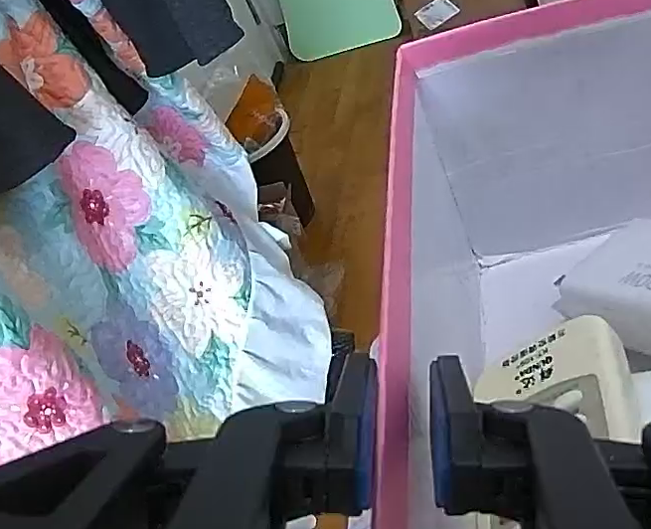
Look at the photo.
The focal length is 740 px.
Give me the range from the camera to the point at x=79, y=196.
=> 91 centimeters
At what distance from the camera does the point at x=621, y=417 appear?
=> 19 centimeters
What's the camera depth reading for the point at x=41, y=232?
=> 82 centimeters
Is the point at x=259, y=286 further away from the camera than the point at x=580, y=33? Answer yes or no.
=> Yes
Could you estimate how far the point at x=640, y=140 is from the camera?
=> 27 centimeters
What depth does the camera see the point at x=98, y=478 at?
=> 8 centimeters
Tell me the distance between the point at x=621, y=417 and the point at x=580, y=33.
=> 13 centimeters
What distance separates the point at x=79, y=196 from the point at x=259, y=286?
=> 30 centimeters
